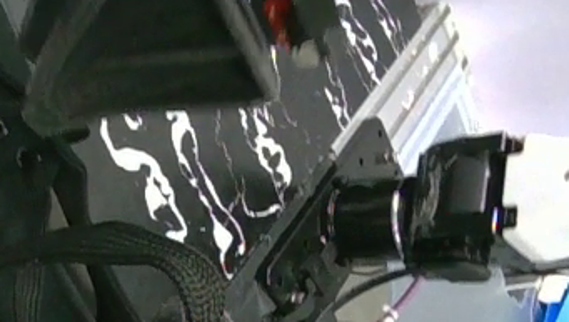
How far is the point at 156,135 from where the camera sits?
415mm

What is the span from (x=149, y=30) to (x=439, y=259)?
32.2cm

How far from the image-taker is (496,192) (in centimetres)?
44.4

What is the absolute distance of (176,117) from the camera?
0.428 meters

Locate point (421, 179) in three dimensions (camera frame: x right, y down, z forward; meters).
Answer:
(0.088, 0.013, 0.484)

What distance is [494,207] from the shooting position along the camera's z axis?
1.449ft

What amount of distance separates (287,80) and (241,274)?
0.146m

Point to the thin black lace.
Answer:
[87,242]

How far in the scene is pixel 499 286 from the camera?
81.0 cm

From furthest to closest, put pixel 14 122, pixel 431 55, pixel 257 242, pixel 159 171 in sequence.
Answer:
pixel 431 55 → pixel 257 242 → pixel 159 171 → pixel 14 122

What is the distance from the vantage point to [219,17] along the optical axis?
186 mm

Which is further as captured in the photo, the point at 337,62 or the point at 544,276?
the point at 544,276

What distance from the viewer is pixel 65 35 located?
189 mm

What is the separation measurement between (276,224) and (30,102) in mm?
302

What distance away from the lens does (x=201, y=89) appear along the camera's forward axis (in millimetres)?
209

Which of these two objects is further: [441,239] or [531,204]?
[441,239]

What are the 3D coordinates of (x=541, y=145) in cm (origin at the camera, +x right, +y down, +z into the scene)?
(14.8, -0.8, 43.9)

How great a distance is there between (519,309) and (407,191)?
0.424 meters
